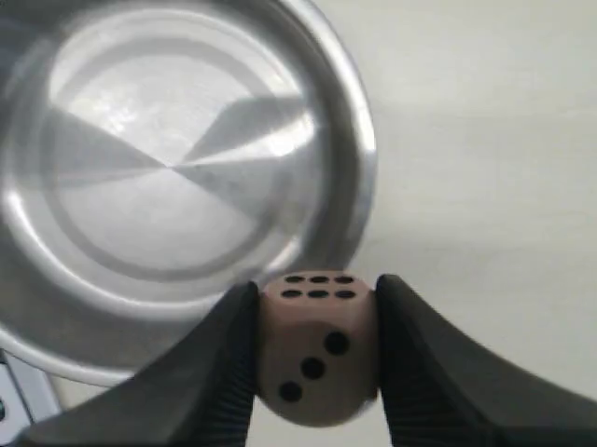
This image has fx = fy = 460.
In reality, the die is one inch wide.
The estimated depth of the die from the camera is four inches.
